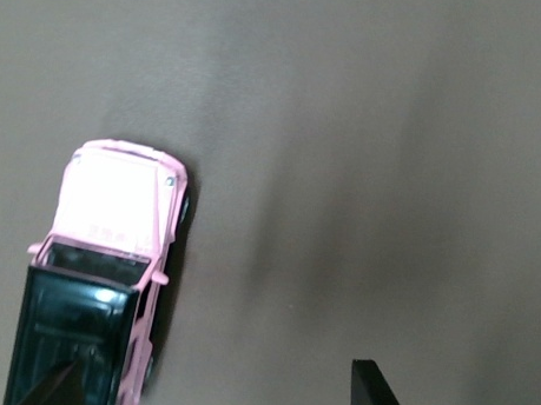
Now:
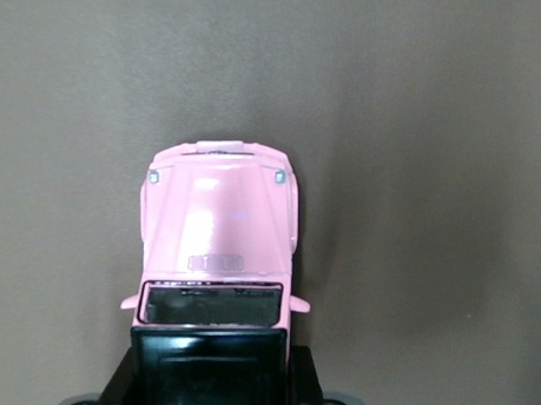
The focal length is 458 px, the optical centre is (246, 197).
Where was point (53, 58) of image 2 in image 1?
[4, 39]
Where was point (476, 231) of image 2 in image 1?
[302, 244]
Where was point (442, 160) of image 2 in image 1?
[287, 184]
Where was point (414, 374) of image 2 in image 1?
[235, 344]
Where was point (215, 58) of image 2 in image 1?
[130, 68]
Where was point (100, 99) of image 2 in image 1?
[35, 80]
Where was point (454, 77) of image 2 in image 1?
[308, 123]
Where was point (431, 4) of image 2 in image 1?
[302, 65]
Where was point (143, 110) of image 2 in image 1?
[66, 95]
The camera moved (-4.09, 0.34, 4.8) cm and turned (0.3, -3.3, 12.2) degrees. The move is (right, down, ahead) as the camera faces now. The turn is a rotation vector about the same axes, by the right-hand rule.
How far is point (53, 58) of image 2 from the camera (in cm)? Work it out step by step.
In image 1: (4, 39)
Lens distortion: small
Corrected for the turn = (4, 39) rotated by (-0.3, 3.3, -12.2) degrees = (11, 97)
Parallax in x = 11 − 53 = -42 px
Pixels from centre = 11 − 246 = -235 px
Depth = (focal length × move right − pixels from centre × move ahead) / parallax = (458 × (-4.09) − (-235) × 4.8) / (-42) = (-1873.22 − (-1128)) / (-42) = -745.22 / (-42) = 17.7 cm
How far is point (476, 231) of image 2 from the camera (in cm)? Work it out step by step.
In image 1: (302, 244)
Lens distortion: small
Corrected for the turn = (302, 244) rotated by (-0.3, 3.3, -12.2) degrees = (338, 231)
Parallax in x = 338 − 476 = -138 px
Pixels from centre = 338 − 246 = 92 px
Depth = (focal length × move right − pixels from centre × move ahead) / parallax = (458 × (-4.09) − 92 × 4.8) / (-138) = (-1873.22 − 441.6) / (-138) = -2314.82 / (-138) = 16.8 cm
